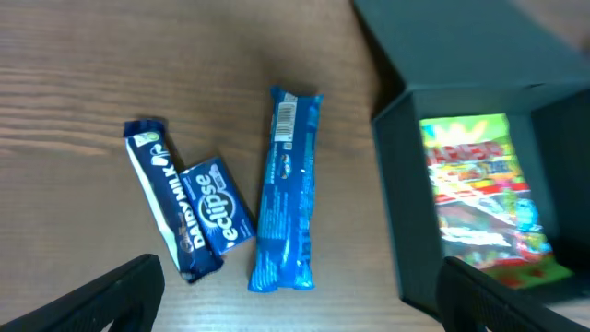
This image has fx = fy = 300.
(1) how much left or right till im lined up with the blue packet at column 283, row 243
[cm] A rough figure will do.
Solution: left by 1 cm
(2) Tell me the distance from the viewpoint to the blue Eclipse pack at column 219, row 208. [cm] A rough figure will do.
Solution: 26 cm
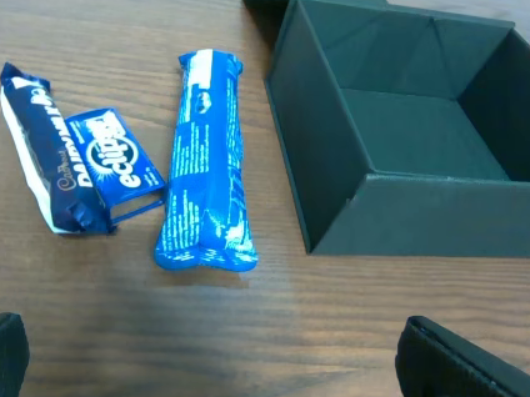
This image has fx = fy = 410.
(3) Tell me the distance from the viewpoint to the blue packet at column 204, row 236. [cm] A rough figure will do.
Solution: 22 cm
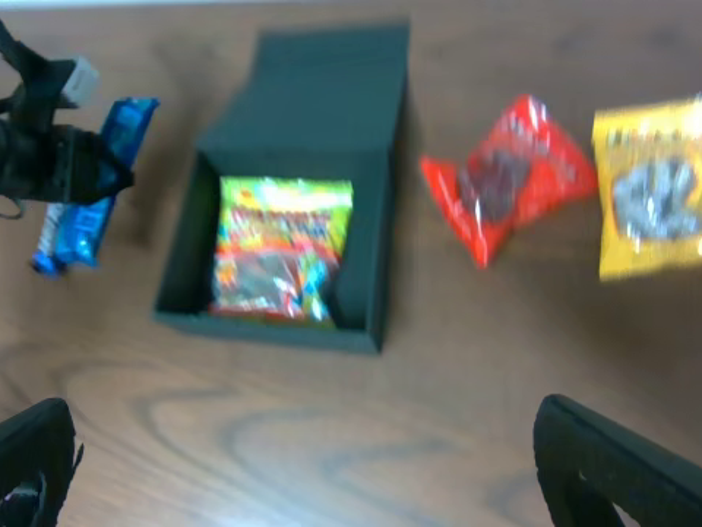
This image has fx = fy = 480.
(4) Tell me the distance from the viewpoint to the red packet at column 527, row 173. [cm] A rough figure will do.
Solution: 43 cm
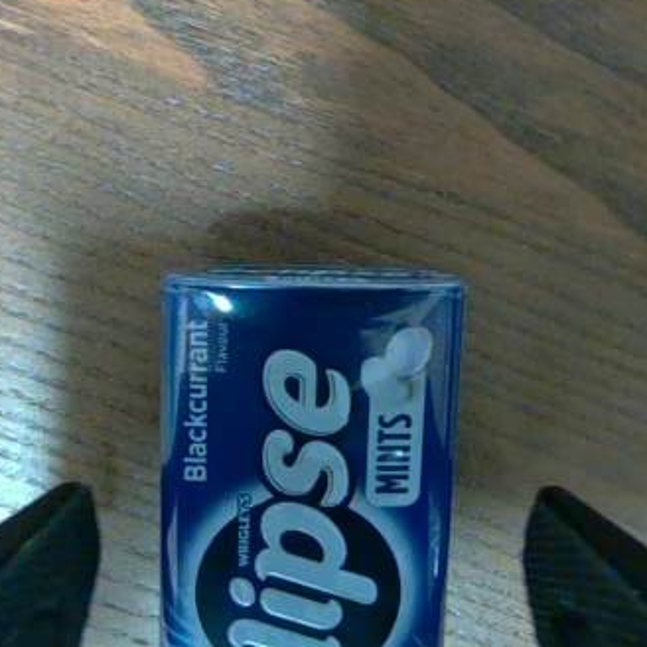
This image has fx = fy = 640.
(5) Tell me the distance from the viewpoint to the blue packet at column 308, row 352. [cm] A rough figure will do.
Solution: 7 cm
